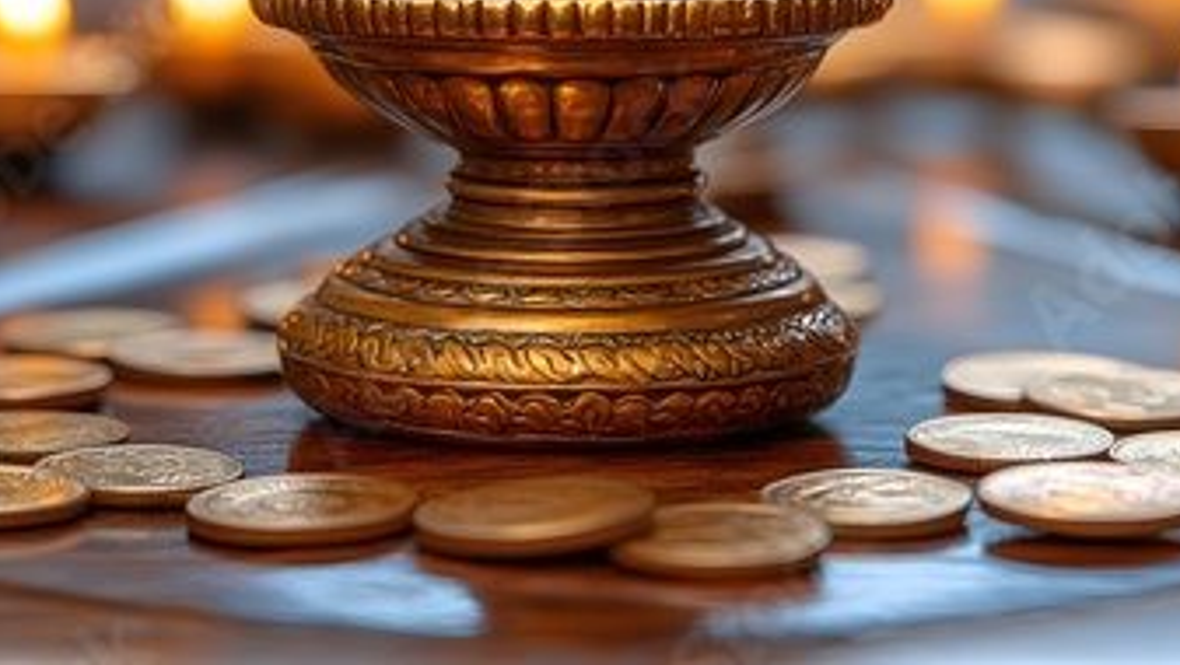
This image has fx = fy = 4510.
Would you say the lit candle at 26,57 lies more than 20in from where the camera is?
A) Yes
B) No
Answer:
A
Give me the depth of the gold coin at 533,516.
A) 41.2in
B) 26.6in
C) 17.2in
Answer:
C
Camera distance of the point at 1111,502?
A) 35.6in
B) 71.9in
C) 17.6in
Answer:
C
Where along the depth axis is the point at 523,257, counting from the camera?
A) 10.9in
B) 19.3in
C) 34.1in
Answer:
B
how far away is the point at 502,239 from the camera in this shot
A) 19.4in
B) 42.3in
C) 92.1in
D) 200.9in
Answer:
A
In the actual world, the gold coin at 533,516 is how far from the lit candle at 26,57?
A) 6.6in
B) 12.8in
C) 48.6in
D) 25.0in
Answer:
B
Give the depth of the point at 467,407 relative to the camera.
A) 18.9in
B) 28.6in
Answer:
A
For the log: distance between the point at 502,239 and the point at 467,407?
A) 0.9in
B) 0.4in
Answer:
A
